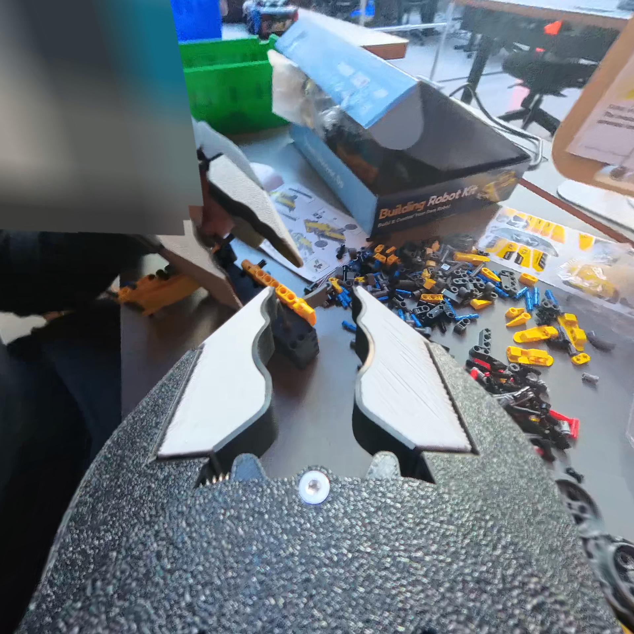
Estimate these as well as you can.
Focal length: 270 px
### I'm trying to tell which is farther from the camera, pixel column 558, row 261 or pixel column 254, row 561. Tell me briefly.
pixel column 558, row 261

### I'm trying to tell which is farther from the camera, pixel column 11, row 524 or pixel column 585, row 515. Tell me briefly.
pixel column 11, row 524

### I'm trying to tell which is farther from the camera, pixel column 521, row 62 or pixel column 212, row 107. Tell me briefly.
pixel column 521, row 62

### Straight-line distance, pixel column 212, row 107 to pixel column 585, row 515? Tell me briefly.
About 68.5 centimeters, straight-line.

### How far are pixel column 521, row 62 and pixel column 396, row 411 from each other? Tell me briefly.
264.8 centimeters or so.

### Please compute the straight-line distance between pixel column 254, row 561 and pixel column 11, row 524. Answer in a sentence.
I get 29.3 centimeters.

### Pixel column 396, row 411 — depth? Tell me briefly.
Looks like 7.1 centimeters.

